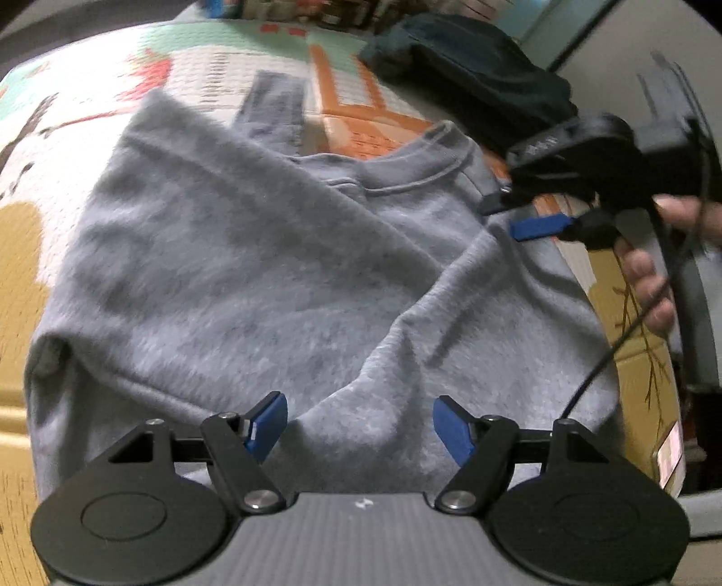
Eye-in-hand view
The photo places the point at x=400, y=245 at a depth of 231 mm.
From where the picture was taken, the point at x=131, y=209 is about 172 mm away.
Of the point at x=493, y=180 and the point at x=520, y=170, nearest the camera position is the point at x=520, y=170.
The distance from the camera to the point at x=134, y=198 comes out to 175 mm.
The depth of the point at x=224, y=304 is 187 mm.
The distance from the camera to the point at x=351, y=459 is 169 mm.
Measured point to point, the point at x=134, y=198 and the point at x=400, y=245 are 186 mm apart.
